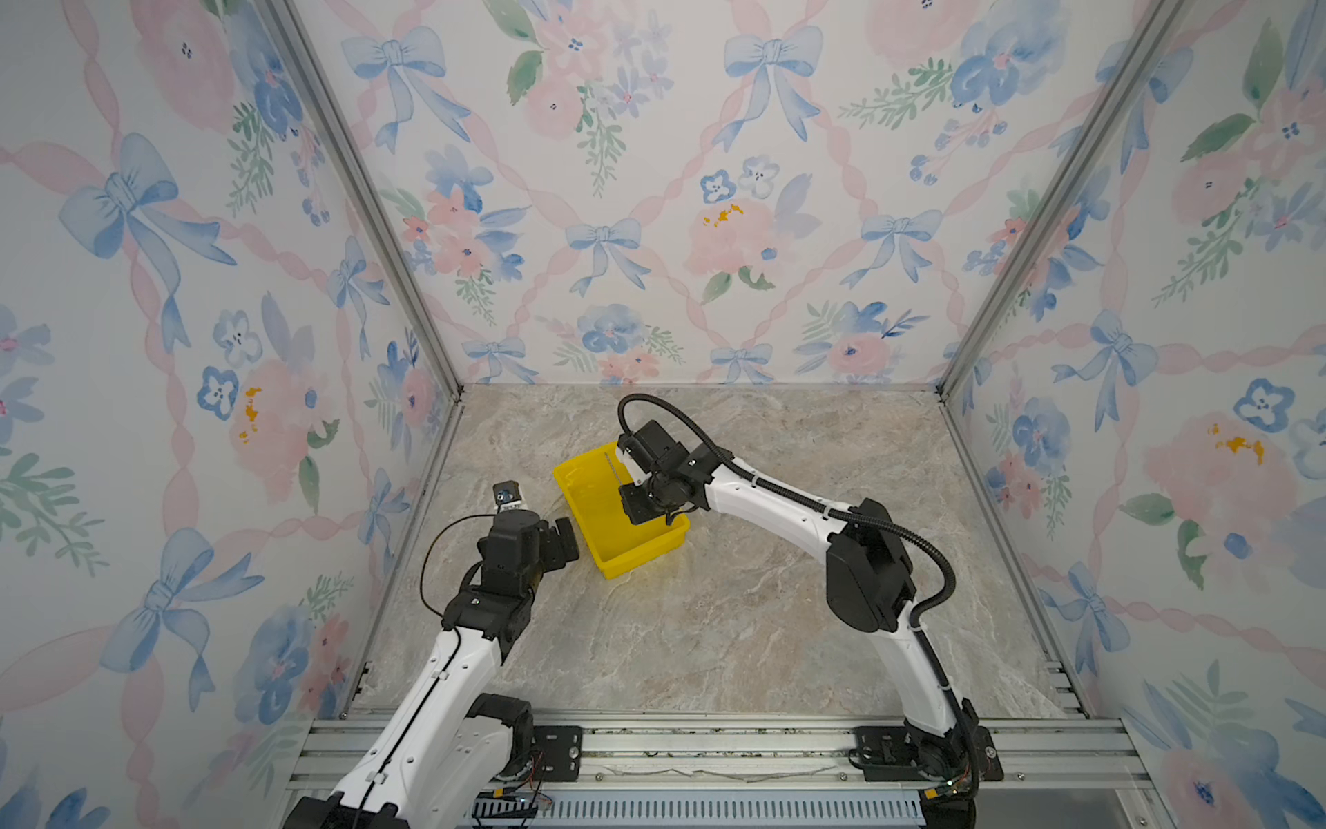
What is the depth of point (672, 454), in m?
0.730
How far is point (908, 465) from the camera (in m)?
1.085
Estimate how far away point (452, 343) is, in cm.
116.6
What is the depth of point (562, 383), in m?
1.246
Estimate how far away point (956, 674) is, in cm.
82.7
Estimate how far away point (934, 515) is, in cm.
100.9
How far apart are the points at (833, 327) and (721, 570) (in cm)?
58.7
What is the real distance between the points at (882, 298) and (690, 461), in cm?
65.2
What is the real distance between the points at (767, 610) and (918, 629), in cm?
34.1
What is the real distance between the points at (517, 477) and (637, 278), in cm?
47.7
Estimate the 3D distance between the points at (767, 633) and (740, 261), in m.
0.692
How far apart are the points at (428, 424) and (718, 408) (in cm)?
66.0
